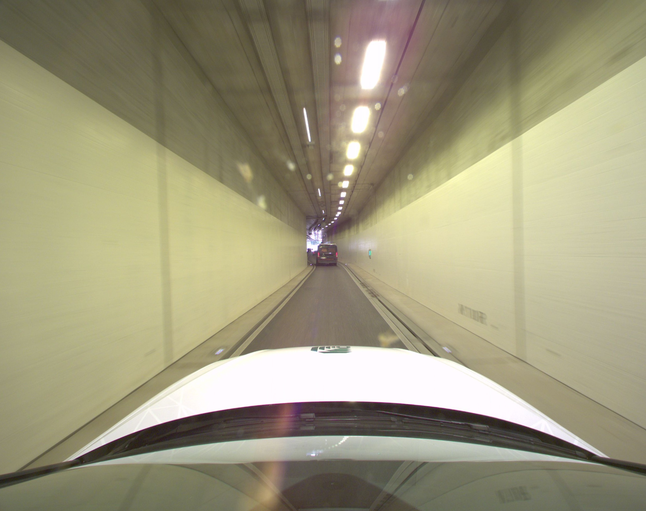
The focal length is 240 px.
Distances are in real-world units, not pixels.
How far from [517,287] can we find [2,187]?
524 centimetres

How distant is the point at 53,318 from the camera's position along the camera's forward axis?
1990 mm

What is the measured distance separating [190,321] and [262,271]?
13.9ft

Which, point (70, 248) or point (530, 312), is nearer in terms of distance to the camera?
point (70, 248)

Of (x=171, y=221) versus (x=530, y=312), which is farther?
(x=171, y=221)

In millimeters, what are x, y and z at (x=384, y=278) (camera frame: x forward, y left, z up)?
(11657, -2750, -1178)

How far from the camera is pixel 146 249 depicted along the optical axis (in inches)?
119

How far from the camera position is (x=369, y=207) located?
1557 cm

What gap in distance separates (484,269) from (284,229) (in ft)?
31.5

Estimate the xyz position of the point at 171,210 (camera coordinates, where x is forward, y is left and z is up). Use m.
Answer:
(3.51, 2.27, 0.62)

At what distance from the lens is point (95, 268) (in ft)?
7.70

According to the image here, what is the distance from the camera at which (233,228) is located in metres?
5.72

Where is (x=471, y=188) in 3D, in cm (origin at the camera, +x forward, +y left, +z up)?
(432, -258, 116)

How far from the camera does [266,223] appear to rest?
8821 mm

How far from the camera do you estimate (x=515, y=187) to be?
331 cm

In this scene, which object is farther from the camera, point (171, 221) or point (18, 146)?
point (171, 221)

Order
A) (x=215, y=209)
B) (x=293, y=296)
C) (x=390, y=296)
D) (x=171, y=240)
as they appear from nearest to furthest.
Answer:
(x=171, y=240) < (x=215, y=209) < (x=390, y=296) < (x=293, y=296)

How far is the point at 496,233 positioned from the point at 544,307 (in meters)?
1.24

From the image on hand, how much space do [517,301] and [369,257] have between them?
12.4m

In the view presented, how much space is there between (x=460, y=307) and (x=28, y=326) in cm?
578

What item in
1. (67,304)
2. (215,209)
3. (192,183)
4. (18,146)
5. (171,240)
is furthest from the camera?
(215,209)

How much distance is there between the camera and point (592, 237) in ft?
7.78

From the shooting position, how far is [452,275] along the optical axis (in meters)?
5.11
